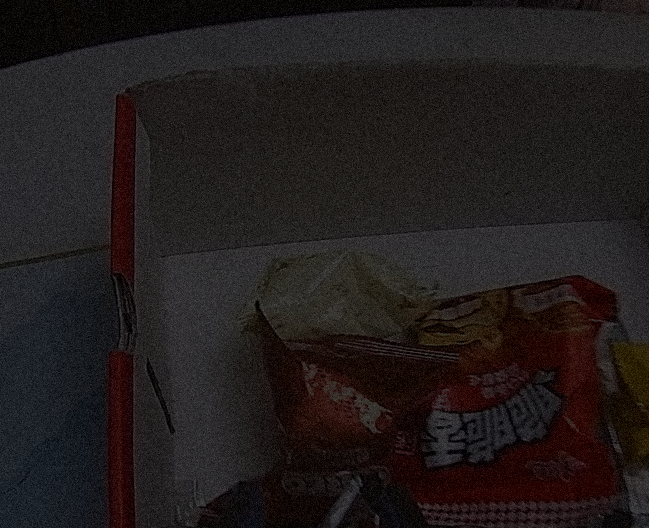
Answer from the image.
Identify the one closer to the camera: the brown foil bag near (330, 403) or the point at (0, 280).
brown foil bag near (330, 403)

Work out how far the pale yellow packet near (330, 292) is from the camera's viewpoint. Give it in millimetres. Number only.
281

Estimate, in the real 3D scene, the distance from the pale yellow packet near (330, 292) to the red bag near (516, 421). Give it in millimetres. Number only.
90

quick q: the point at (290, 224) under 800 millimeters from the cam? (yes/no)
yes

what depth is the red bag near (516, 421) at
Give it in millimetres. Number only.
256

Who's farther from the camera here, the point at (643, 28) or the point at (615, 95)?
point at (643, 28)

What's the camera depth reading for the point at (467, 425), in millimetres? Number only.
267

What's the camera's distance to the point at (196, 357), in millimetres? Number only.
315

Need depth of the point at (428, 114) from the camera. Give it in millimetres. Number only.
304

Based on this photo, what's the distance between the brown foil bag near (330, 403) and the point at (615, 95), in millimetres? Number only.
201

